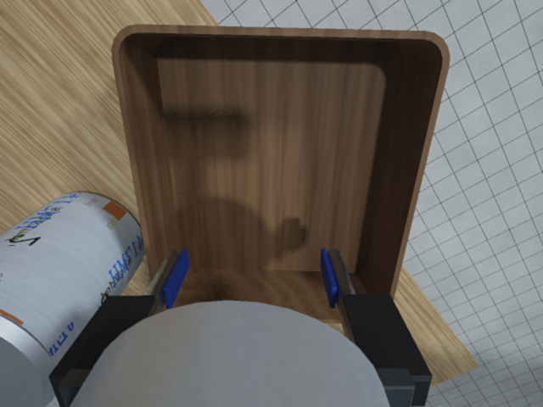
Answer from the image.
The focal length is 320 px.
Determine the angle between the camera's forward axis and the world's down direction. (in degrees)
about 26 degrees
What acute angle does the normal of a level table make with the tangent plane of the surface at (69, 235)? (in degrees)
about 0 degrees
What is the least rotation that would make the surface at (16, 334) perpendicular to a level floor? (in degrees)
about 45 degrees
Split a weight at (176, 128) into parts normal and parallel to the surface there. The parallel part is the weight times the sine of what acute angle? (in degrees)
about 0 degrees
